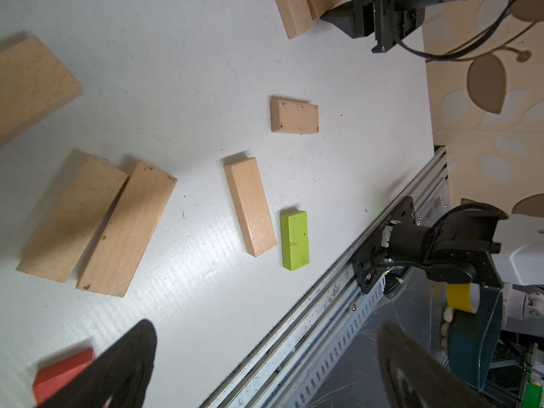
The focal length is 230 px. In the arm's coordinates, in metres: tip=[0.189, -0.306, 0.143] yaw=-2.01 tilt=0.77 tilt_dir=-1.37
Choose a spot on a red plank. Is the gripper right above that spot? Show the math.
Red plank: pixel (62, 371)
Where the gripper would land: (176, 262)
Offset right in the picture: about -0.075 m
Offset up in the picture: about -0.051 m
Picture right, in the arm's axes = (cos(yaw), sin(yaw)) = (cos(-2.01), sin(-2.01)) = (-0.425, -0.905)
Picture up, in the arm's axes = (-sin(yaw), cos(yaw)) = (0.905, -0.425)
Move = offset right * picture right + offset up * picture up = -0.075 * (-0.425, -0.905) + (-0.051) * (0.905, -0.425) = (-0.014, 0.090) m
New position = tip + move = (0.189, -0.306) + (-0.014, 0.090) = (0.175, -0.216) m
Length of the move = sqrt((-0.014)^2 + 0.090^2) = 0.091 m
Lined up (within 0.02 m)? 0.091 >= 0.02, so no
